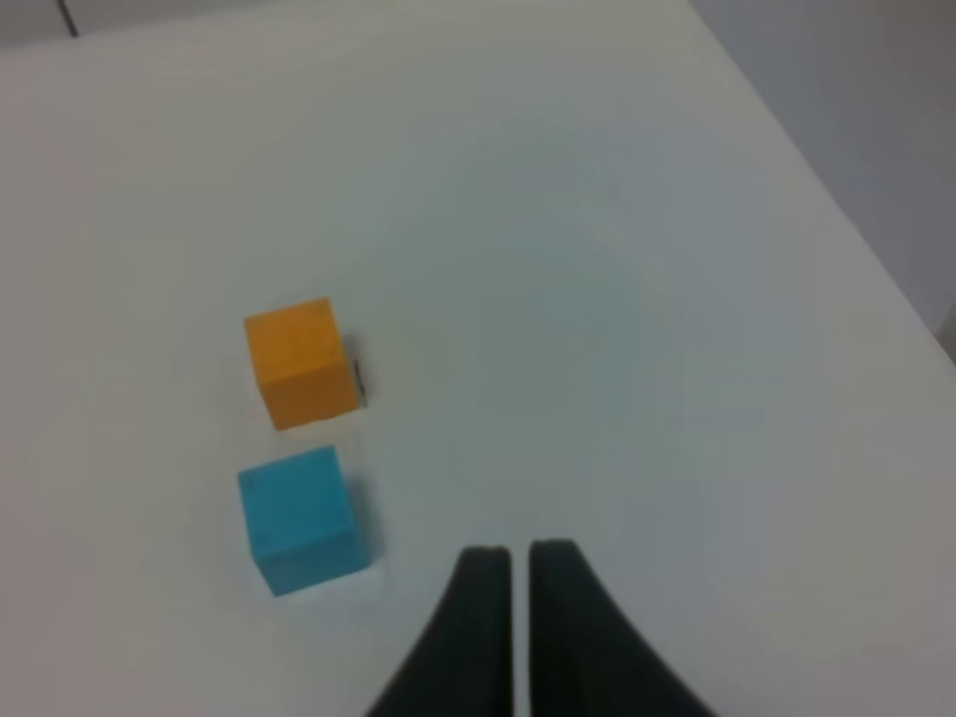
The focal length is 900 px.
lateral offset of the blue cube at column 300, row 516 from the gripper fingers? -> It comes to 0.073 metres left.
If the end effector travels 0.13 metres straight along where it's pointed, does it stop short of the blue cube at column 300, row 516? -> yes
